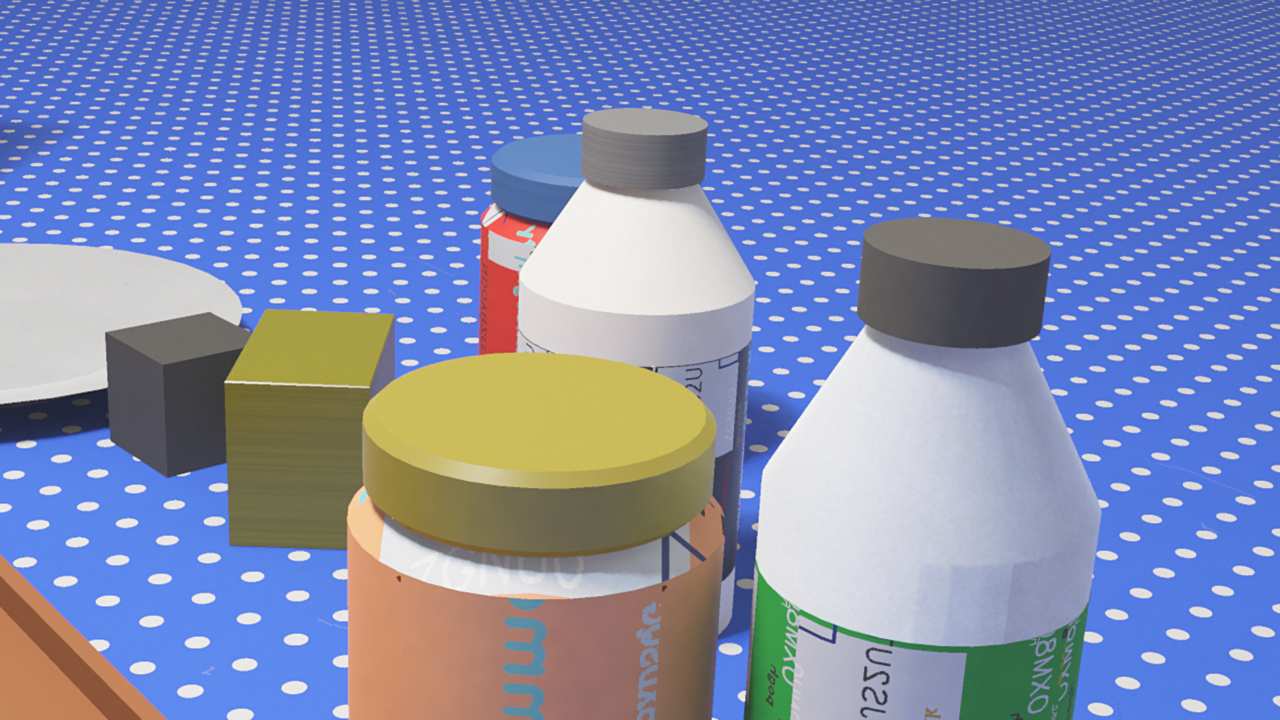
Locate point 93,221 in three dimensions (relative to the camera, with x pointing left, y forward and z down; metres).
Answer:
(0.237, 0.807, -0.060)

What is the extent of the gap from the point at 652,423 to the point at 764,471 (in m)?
0.02

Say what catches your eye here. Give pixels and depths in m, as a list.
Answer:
- jar [534, 545]: 0.296 m
- cube [172, 390]: 0.544 m

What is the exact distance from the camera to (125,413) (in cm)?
56.4

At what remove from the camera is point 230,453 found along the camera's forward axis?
1.641 feet

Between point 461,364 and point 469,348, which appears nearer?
point 461,364

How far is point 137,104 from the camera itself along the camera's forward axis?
3.389ft

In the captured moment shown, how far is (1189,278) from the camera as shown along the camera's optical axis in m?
0.81

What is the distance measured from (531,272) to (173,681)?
0.422 ft

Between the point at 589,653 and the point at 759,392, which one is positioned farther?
the point at 759,392

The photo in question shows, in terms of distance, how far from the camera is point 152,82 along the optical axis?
1091 millimetres

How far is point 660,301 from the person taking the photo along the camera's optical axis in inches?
17.03

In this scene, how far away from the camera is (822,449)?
0.987ft

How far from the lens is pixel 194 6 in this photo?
1.35m

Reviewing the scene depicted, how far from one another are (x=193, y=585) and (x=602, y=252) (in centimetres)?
14.6

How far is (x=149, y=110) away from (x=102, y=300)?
0.36 m

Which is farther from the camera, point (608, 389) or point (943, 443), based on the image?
point (608, 389)

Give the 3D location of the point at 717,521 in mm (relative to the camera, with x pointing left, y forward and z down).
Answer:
(-13, 324, 28)
